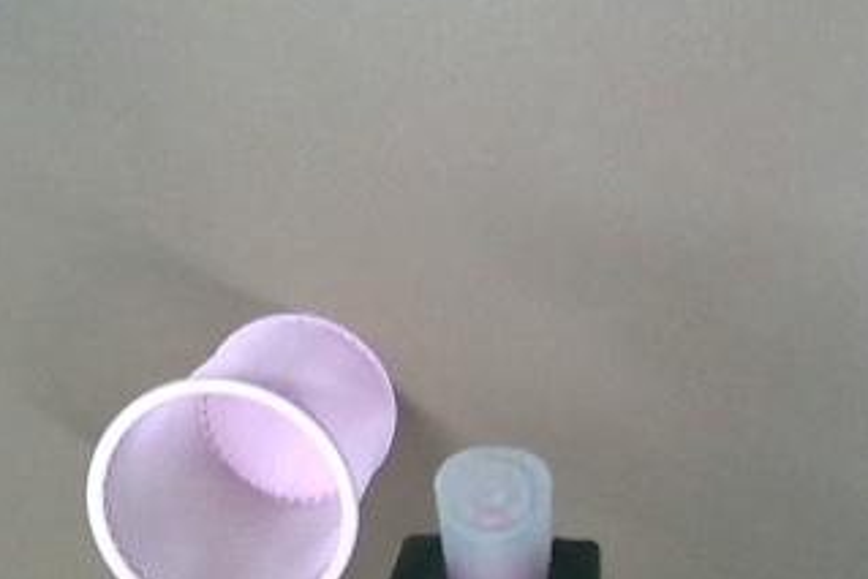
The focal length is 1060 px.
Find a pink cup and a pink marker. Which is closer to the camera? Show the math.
Pink cup: pixel (232, 474), depth ≈ 43.4 cm
Pink marker: pixel (491, 493), depth ≈ 14.1 cm
Compare the depths: 14.1 < 43.4
Answer: pink marker
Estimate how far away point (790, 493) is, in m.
0.44
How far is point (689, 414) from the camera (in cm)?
43.4
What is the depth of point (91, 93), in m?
0.41
